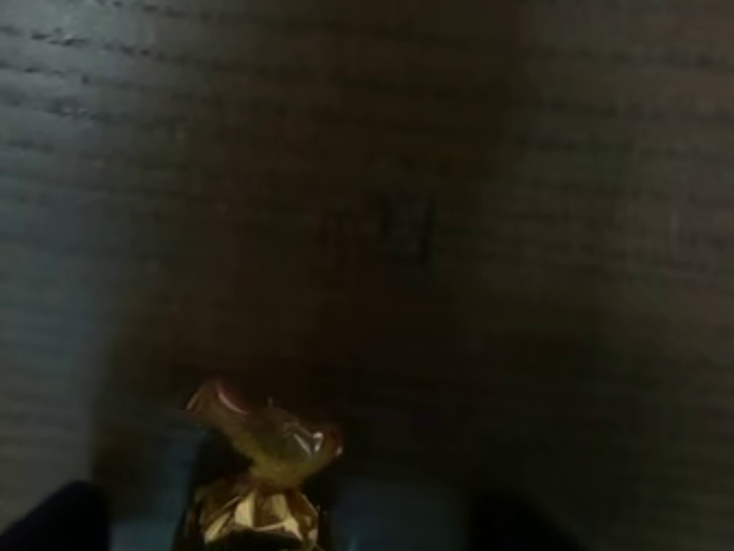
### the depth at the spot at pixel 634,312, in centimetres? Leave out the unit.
9.4

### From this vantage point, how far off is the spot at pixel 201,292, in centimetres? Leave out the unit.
8.9

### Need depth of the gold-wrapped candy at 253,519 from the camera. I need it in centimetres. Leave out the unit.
8.4

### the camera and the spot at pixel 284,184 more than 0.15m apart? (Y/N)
N

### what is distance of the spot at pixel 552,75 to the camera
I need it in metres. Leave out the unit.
0.084

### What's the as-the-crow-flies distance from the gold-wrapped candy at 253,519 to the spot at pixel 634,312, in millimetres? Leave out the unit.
54

